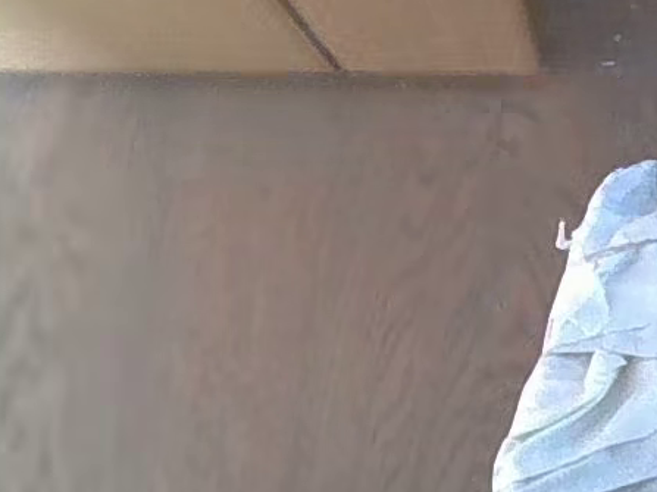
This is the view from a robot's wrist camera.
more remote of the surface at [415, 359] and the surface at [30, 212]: surface at [30, 212]
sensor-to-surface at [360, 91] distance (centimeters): 77.4
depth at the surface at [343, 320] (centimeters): 74.0
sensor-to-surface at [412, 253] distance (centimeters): 73.4
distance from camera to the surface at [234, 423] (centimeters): 74.9
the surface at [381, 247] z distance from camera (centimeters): 74.2
